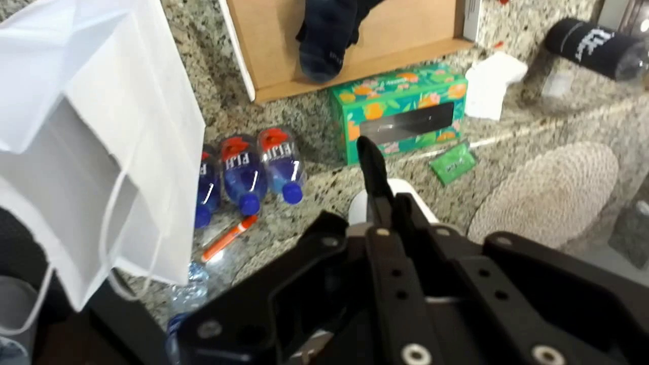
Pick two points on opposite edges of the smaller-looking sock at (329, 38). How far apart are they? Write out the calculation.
Actual span ~ 7.5 cm
Edge pixels: (300, 31), (348, 44)
Span in the image = sqrt((348 - 300)**2 + (44 - 31)**2) = 50 px
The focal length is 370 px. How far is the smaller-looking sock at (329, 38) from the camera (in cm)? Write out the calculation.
Distance = focal length * actual span / span in the image = 370 * 7.5 / 50 = 55.5 cm
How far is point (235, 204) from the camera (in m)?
0.588
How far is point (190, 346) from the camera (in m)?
0.079
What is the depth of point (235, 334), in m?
0.084
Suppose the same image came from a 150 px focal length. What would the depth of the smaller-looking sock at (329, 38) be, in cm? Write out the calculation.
Distance = focal length * actual span / span in the image = 150 * 7.5 / 50 = 22.5 cm
